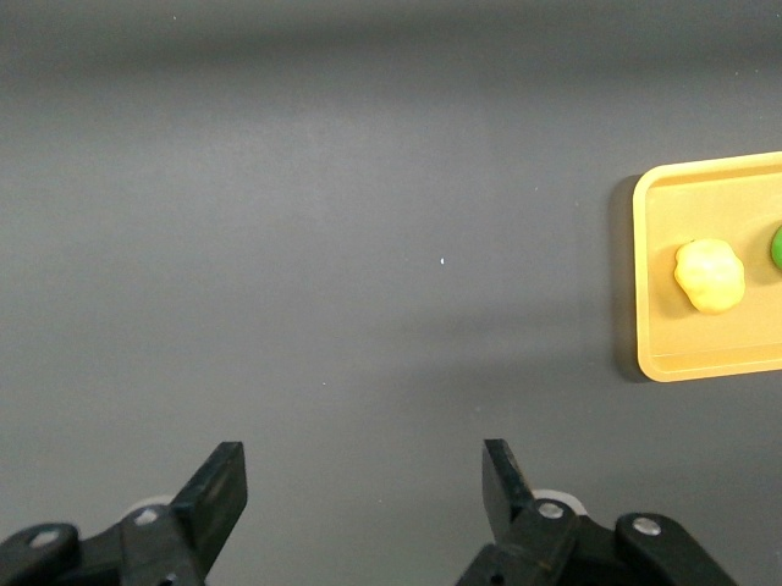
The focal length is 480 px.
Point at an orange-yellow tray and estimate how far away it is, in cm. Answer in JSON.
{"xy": [726, 200], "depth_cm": 57.7}
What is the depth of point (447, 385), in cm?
61.4
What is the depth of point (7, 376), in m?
0.611
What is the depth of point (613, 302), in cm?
59.8
